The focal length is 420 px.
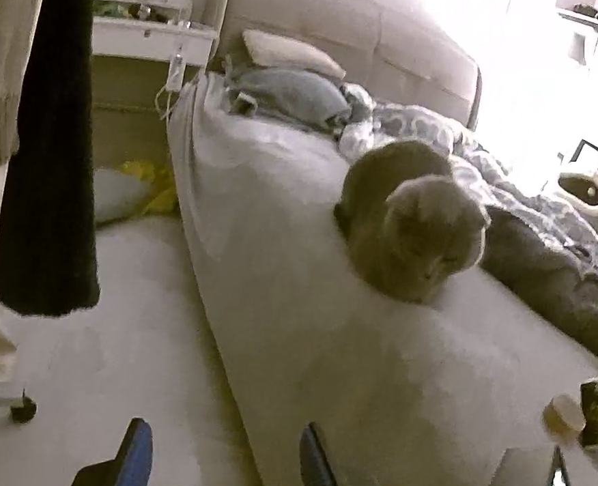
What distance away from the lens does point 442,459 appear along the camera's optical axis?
1.061ft

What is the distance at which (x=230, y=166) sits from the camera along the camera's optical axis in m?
0.971

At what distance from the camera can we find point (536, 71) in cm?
223.7

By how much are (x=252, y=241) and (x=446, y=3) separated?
211.6cm

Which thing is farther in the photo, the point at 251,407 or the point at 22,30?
the point at 251,407

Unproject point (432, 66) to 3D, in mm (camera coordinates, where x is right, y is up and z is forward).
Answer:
(724, 945, 2007)

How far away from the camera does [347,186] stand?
0.627 m

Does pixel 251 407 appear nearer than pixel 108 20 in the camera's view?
Yes

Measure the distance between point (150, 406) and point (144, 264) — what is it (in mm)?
509

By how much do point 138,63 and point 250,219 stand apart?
104.1 centimetres

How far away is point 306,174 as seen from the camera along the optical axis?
790 mm

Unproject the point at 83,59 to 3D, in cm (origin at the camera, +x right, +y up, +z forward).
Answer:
(-21.1, 20.5, 37.0)

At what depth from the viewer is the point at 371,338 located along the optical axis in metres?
0.454

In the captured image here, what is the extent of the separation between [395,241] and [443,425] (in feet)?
0.653

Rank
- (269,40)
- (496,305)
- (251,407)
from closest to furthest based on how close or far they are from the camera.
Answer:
(496,305)
(251,407)
(269,40)

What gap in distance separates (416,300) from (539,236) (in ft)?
1.103

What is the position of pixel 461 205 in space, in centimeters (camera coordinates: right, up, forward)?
(16.6, 4.4, 40.6)

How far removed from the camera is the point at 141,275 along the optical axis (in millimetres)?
1076

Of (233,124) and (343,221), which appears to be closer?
(343,221)

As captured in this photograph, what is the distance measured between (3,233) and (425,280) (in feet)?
1.577

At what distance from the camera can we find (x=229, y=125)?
1.123 meters

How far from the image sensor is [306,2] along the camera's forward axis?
1.645m

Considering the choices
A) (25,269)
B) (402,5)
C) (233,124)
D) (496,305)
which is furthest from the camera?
(402,5)
